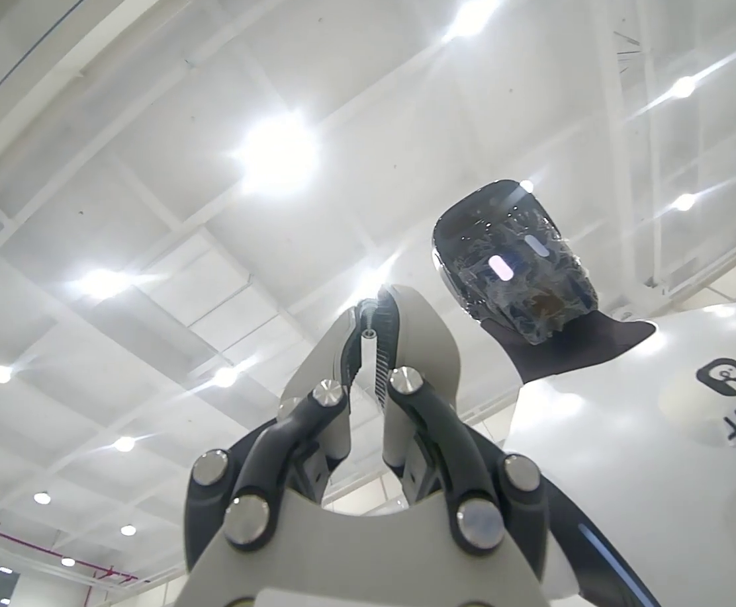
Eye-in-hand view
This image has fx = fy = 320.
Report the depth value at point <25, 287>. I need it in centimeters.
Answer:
362.5
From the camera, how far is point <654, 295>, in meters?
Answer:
4.811
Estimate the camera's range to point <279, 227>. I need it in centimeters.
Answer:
396.9
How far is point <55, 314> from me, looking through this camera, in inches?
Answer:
151.2
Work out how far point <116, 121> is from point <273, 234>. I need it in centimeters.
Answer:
227.5
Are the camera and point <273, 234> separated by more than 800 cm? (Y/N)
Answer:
N.
